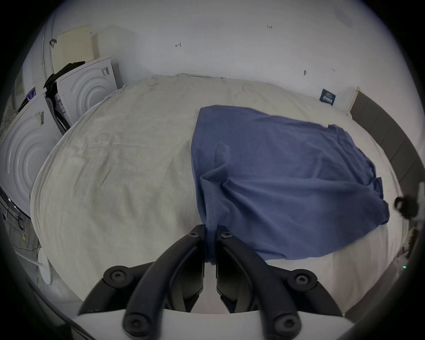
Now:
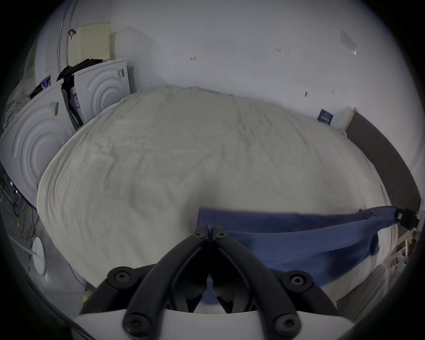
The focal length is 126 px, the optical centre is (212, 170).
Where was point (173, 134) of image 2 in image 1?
[147, 123]
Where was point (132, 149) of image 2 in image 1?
[103, 147]
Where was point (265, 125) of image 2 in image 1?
[260, 104]
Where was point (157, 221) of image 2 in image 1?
[118, 234]
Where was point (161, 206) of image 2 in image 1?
[122, 214]
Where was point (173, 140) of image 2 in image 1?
[146, 131]
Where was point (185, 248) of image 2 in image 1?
on the gripper
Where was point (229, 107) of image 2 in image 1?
[218, 88]
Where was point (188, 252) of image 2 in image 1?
on the gripper
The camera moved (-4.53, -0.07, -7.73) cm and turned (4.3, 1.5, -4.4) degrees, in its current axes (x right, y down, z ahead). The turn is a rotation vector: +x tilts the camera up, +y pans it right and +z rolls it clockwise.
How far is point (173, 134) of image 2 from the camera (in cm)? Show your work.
Match in image 1: (147, 123)
Lens distortion: too large to triangulate
Estimated depth ≈ 36.9 cm
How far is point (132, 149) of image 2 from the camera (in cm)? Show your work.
Match in image 1: (103, 147)
Lens distortion: too large to triangulate
Estimated depth ≈ 30.9 cm
